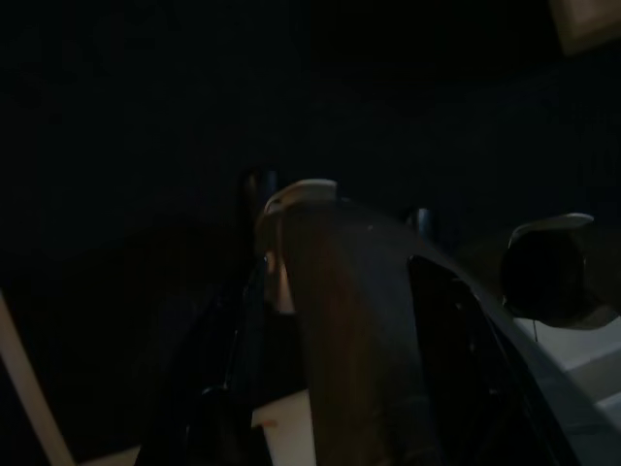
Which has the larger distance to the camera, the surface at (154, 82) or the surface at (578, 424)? The surface at (154, 82)
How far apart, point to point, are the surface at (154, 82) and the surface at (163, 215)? About 193 mm
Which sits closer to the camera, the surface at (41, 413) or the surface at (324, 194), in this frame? The surface at (324, 194)
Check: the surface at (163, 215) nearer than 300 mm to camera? No
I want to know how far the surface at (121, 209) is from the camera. About 584 mm
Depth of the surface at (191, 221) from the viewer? About 607 mm
